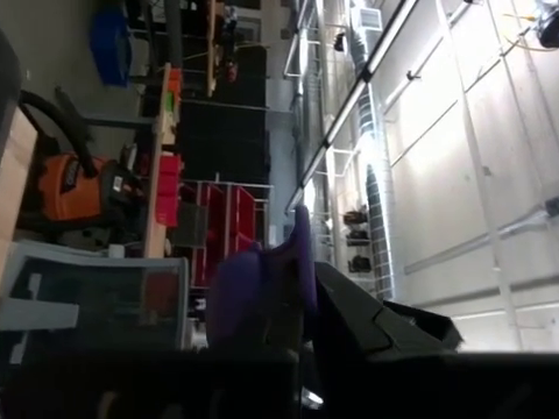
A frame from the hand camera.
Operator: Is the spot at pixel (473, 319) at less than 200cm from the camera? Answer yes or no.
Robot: No
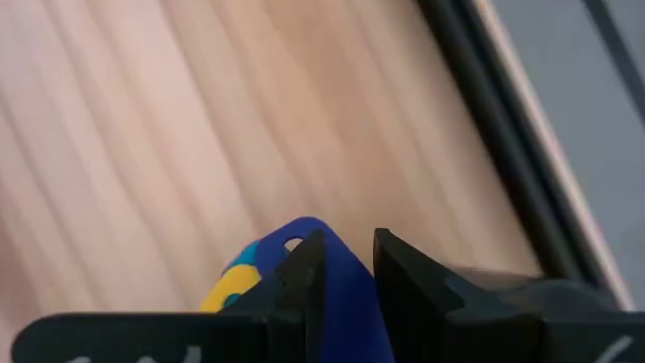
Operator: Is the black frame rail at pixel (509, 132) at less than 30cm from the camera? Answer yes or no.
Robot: Yes
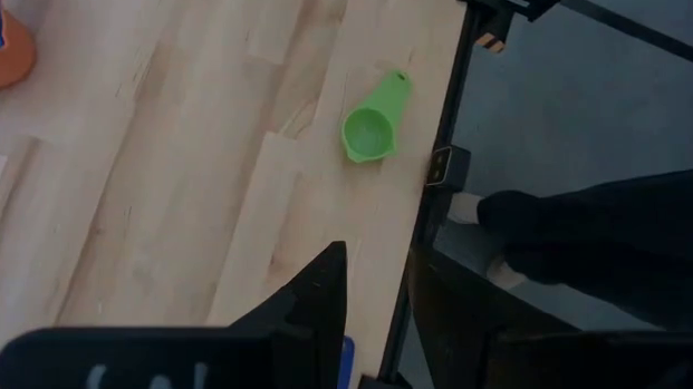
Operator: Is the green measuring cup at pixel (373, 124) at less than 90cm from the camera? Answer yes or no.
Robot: Yes
